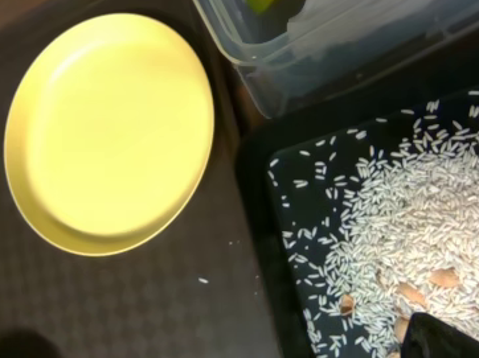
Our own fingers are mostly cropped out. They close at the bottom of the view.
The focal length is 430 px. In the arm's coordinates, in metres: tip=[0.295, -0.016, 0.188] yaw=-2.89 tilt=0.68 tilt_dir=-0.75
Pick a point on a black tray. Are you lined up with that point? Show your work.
Black tray: pixel (405, 90)
Going straight down, the gripper lands at: (308, 284)
Error right in the picture ≈ 0.062 m
Error up in the picture ≈ 0.117 m
Picture right, in the arm's axes = (cos(yaw), sin(yaw)) = (cos(-2.89), sin(-2.89)) = (-0.969, -0.249)
Picture up, in the arm's axes = (-sin(yaw), cos(yaw)) = (0.249, -0.969)
Move = error right · picture right + error up · picture up = 0.062 · (-0.969, -0.249) + 0.117 · (0.249, -0.969) = (-0.031, -0.129) m
Target = tip + move = (0.295, -0.016) + (-0.031, -0.129) = (0.264, -0.145) m
Length of the move = √((-0.031)² + (-0.129)²) = 0.133 m
Lined up (within 0.02 m)? 0.133 ≥ 0.02, so no
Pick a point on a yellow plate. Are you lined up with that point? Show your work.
Yellow plate: pixel (107, 136)
Going straight down, the gripper lands at: (308, 284)
Error right in the picture ≈ -0.147 m
Error up in the picture ≈ 0.109 m
Picture right, in the arm's axes = (cos(yaw), sin(yaw)) = (cos(-2.89), sin(-2.89)) = (-0.969, -0.249)
Picture up, in the arm's axes = (-sin(yaw), cos(yaw)) = (0.249, -0.969)
Move = error right · picture right + error up · picture up = -0.147 · (-0.969, -0.249) + 0.109 · (0.249, -0.969) = (0.170, -0.069) m
Target = tip + move = (0.295, -0.016) + (0.170, -0.069) = (0.465, -0.085) m
Length of the move = √(0.170² + (-0.069)²) = 0.183 m
Lined up (within 0.02 m)? 0.183 ≥ 0.02, so no
